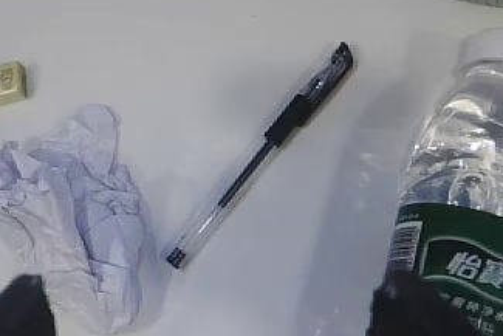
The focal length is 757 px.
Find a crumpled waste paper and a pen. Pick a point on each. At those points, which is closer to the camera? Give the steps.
Crumpled waste paper: pixel (73, 212), depth ≈ 36.3 cm
Pen: pixel (265, 154), depth ≈ 40.1 cm
Depths: 36.3 < 40.1
Answer: crumpled waste paper
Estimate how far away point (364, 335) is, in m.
0.358
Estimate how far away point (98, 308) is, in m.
0.368
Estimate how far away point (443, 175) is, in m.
0.325
